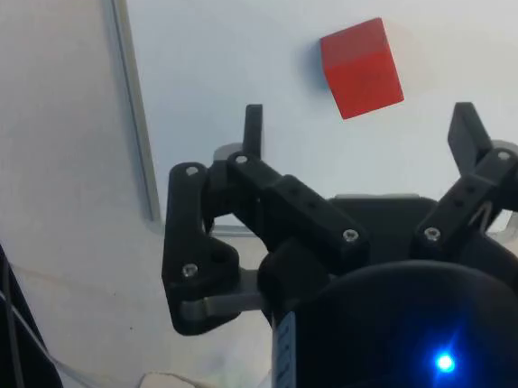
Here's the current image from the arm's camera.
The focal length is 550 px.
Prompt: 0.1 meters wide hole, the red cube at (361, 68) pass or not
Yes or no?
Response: yes

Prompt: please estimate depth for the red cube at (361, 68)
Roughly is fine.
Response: 39 centimeters

